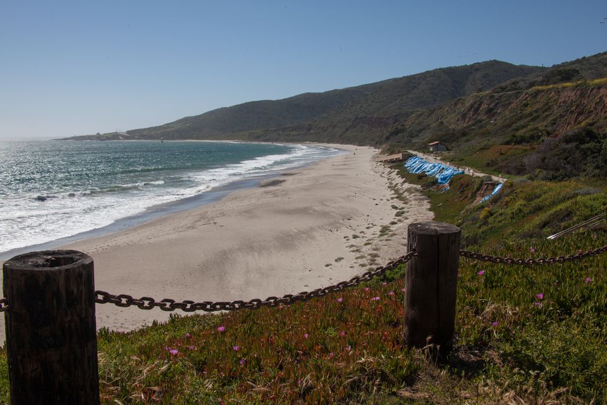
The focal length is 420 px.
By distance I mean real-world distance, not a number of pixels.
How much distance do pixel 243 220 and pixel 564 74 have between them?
55142mm

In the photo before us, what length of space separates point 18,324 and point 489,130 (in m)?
50.0

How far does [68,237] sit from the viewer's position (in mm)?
18344

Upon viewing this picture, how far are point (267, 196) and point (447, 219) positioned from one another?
12.9m

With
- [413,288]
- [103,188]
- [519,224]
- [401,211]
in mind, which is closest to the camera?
[413,288]

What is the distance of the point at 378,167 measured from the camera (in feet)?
148

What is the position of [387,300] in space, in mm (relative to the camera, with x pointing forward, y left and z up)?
(5020, -994, -1160)

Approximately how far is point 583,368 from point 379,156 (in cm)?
5559

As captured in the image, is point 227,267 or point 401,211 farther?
point 401,211

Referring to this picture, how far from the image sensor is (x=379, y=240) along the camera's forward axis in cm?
1568

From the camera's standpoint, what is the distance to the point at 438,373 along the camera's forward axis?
329cm

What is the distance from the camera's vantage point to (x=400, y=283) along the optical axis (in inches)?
235

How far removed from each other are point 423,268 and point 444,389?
871 millimetres

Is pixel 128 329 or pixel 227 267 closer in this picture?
pixel 128 329

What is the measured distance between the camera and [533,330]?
11.7 ft

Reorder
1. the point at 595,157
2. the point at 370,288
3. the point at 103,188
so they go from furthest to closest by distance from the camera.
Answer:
the point at 103,188 > the point at 595,157 > the point at 370,288

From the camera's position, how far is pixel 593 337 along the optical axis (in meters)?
3.38

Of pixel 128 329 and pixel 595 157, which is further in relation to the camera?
pixel 595 157

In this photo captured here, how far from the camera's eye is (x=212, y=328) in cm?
504

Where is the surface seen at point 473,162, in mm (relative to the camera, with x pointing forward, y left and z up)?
(29812, -11969, 2831)

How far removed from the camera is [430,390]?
3012 mm

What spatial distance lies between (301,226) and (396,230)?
4.22 m

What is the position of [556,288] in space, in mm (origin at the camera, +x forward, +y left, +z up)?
(4426, -2650, -897)
